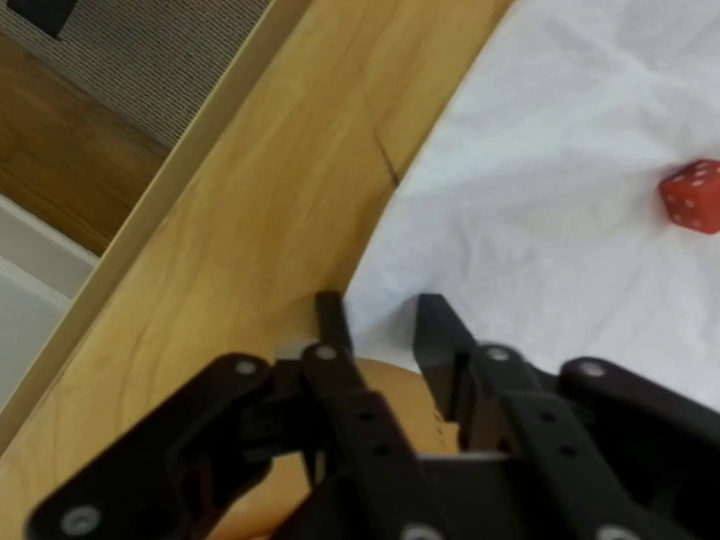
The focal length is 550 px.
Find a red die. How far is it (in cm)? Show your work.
Location: (709, 196)
Endpoints: (697, 160), (718, 231)
Size in the image = sqrt((718 - 697)^2 + (231 - 160)^2) = 74 px
Physical size: about 2.2 cm
Depth = focal length * physical size / size in the image = 550 * 2.2 / 74 = 16.4 cm
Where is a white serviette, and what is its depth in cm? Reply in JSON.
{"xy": [547, 254], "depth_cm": 16.8}
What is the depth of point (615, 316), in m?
0.176
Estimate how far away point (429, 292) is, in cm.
16.8
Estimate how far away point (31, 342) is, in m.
0.745
